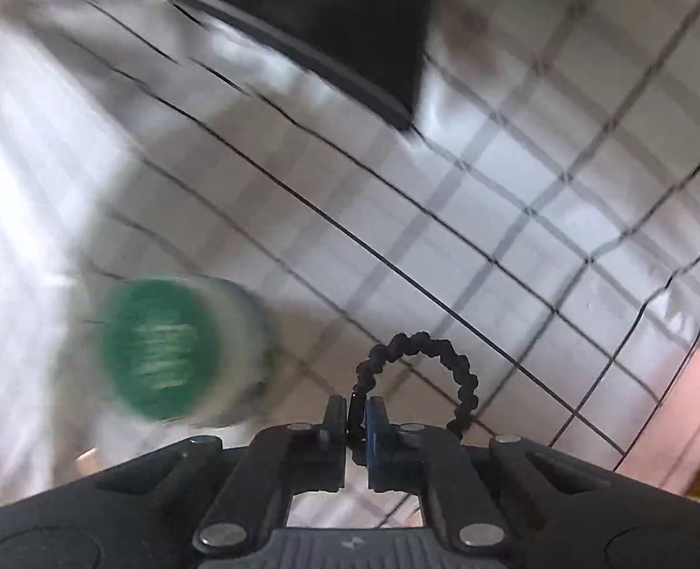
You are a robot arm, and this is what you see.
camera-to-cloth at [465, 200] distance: 25.4 cm
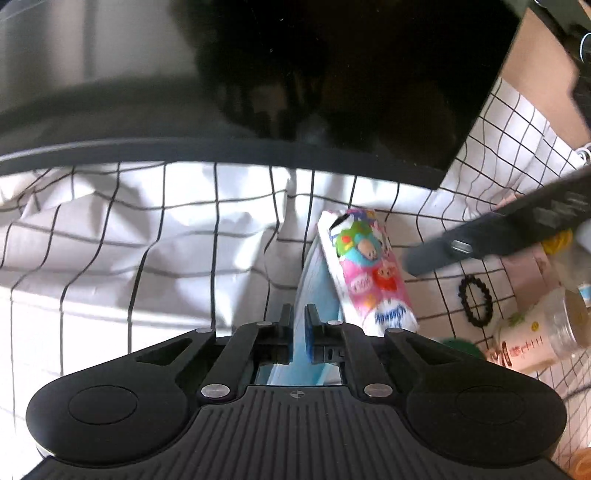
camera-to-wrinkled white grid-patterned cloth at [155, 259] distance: 15.9 cm
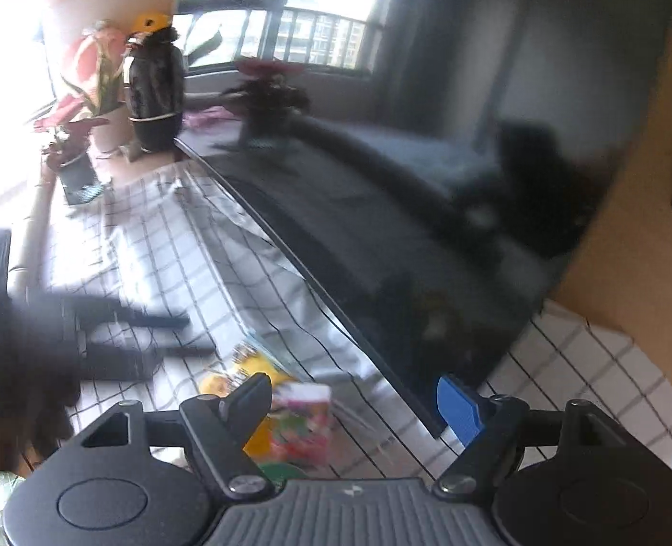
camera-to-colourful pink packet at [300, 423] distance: 26.8 cm
